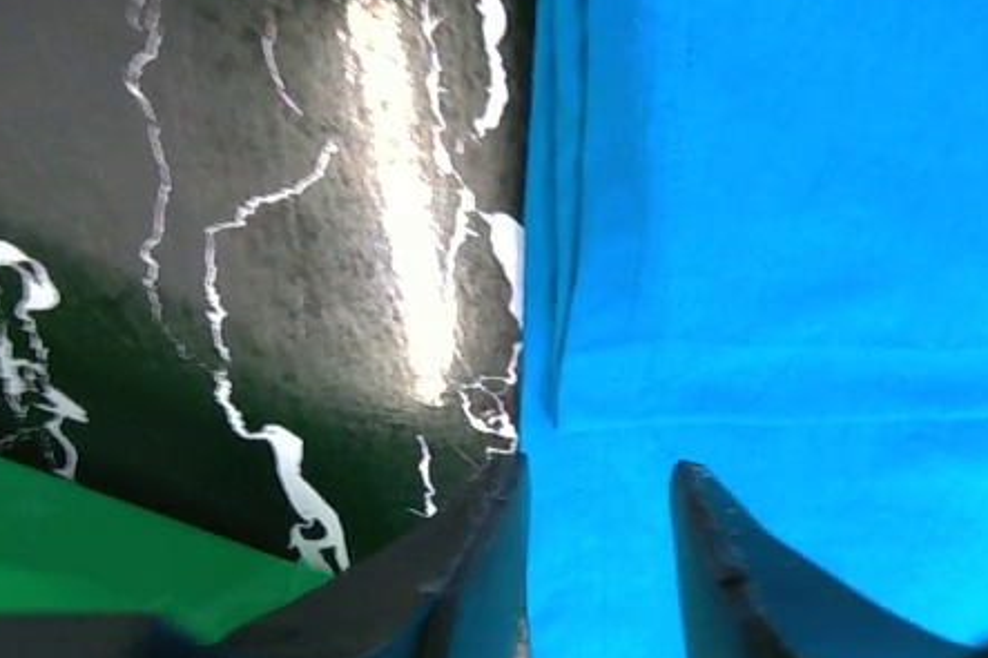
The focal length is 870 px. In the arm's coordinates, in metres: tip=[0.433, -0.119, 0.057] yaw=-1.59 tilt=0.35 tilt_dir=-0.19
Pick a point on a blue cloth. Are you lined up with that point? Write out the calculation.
Blue cloth: pixel (926, 190)
Spot straight below the gripper: (588, 358)
Gap right in the picture ≈ 0.065 m
Gap up in the picture ≈ 0.038 m
Picture right, in the arm's axes = (cos(yaw), sin(yaw)) = (cos(-1.59), sin(-1.59)) = (-0.019, -1.000)
Picture up, in the arm's axes = (-sin(yaw), cos(yaw)) = (1.000, -0.019)
Move = gap right × picture right + gap up × picture up = 0.065 × (-0.019, -1.000) + 0.038 × (1.000, -0.019) = (0.037, -0.066) m
New position = tip + move = (0.433, -0.119) + (0.037, -0.066) = (0.470, -0.185) m
Length of the move = √(0.037² + (-0.066)²) = 0.076 m
Lined up (within 0.02 m)? 0.076 ≥ 0.02, so no
